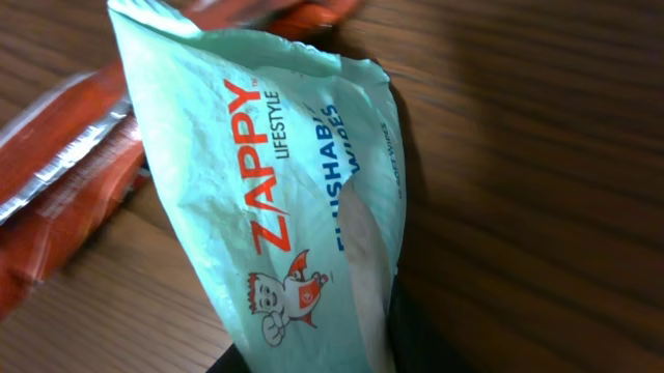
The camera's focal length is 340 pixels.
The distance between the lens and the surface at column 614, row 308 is 3.6 inches.
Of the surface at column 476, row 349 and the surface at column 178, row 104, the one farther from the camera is the surface at column 476, row 349.
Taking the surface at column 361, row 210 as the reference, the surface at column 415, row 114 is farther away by 1.5 inches.
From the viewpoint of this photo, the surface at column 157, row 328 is 4.5 inches away.
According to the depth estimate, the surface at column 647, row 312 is 3.5 inches from the camera.
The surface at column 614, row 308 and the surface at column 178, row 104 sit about 4.7 inches from each other.
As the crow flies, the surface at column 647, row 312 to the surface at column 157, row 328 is 5.8 inches.
